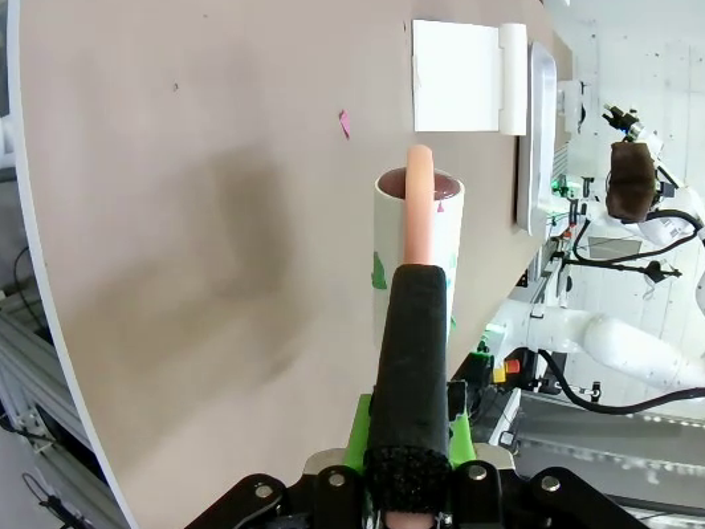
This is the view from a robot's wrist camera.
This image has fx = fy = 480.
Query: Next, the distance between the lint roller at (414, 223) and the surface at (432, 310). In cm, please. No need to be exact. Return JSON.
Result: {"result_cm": 5}
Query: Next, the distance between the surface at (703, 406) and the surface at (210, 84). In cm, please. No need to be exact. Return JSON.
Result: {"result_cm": 500}
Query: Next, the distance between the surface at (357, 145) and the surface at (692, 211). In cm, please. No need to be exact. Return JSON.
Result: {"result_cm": 106}
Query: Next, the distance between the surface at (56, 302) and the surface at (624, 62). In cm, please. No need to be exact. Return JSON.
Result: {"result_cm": 400}
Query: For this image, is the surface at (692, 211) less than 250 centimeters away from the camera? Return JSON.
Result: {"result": true}
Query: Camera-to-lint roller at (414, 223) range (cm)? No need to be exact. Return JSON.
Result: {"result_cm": 19}
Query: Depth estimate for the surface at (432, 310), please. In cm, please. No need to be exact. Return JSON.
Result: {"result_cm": 16}
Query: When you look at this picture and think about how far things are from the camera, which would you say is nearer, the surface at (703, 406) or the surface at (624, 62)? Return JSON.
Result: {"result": "surface at (624, 62)"}
